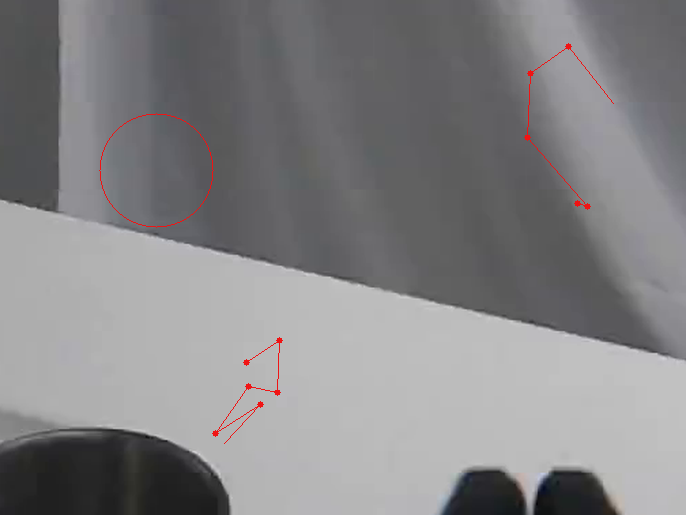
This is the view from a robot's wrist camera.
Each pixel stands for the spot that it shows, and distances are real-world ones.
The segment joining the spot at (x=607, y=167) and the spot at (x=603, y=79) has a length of 75 millimeters.
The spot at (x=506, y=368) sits 710 millimeters from the camera.
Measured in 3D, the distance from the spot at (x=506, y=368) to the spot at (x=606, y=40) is 422 millimeters.
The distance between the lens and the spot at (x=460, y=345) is 730 millimeters.
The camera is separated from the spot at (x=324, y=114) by 1170 millimeters.
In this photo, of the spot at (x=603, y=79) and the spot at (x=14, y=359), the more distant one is the spot at (x=603, y=79).
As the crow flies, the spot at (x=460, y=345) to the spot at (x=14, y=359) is 248 millimeters.
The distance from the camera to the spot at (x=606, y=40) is 1024 millimeters.
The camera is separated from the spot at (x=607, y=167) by 1045 millimeters.
